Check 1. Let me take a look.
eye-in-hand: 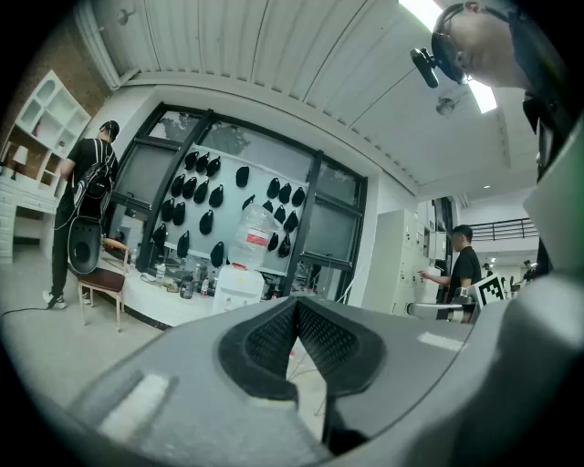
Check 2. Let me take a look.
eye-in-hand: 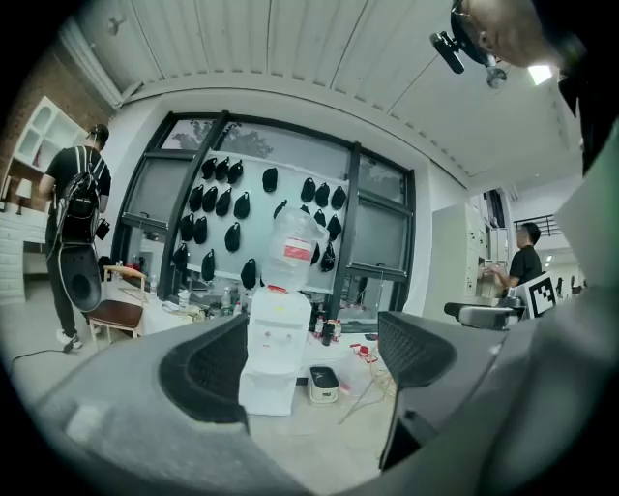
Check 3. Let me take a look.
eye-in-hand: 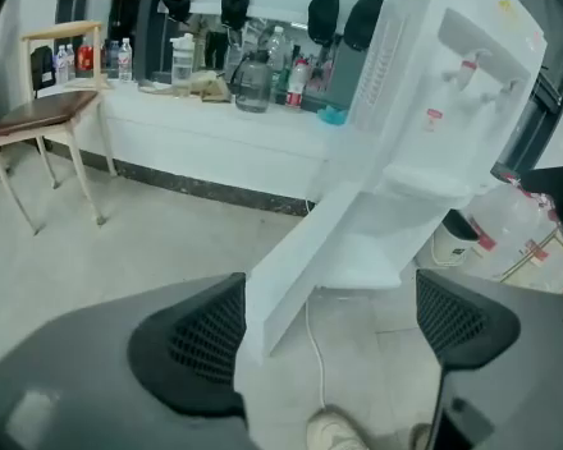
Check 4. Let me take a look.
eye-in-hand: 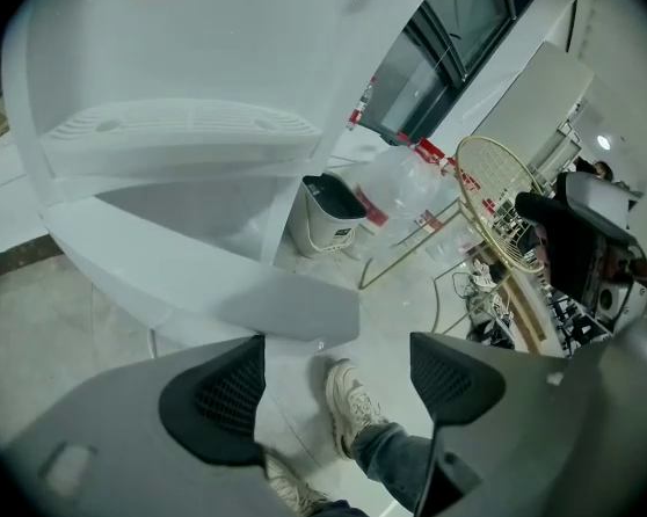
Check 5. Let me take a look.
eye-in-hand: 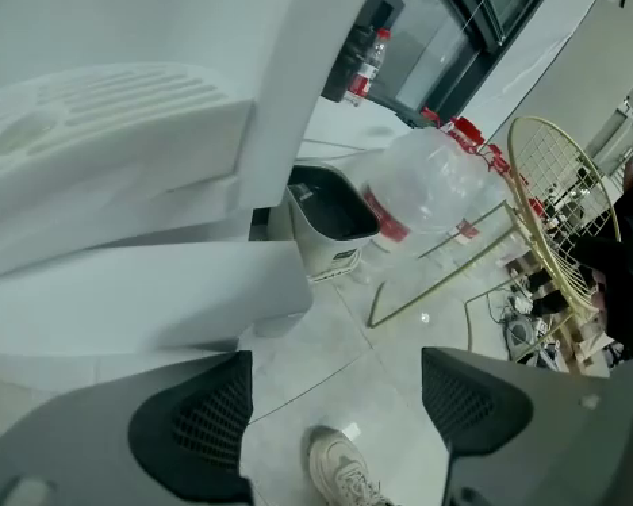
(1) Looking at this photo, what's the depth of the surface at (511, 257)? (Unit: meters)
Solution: 0.75
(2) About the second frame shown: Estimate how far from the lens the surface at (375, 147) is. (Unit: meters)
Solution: 1.59
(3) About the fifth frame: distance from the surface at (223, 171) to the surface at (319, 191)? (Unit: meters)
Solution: 0.51
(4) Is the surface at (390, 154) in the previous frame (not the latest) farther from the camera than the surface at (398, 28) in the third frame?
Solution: yes
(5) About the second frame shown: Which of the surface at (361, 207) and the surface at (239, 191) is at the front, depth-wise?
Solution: surface at (239, 191)
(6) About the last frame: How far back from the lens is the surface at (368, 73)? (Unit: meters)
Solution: 0.43
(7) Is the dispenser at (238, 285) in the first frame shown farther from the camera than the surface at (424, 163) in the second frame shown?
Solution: no
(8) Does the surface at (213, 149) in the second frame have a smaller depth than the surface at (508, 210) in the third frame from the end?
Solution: no
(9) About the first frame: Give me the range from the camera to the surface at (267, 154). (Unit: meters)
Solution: 1.70
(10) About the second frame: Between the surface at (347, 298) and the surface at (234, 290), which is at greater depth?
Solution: surface at (347, 298)
